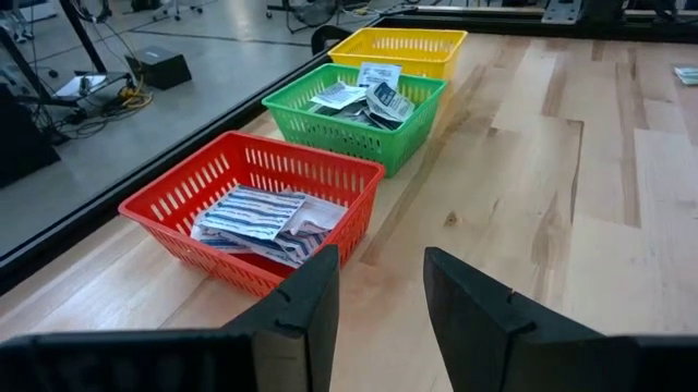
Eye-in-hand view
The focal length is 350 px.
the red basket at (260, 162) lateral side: left
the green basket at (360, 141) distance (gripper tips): 21.7cm
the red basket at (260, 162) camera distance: 30.3cm
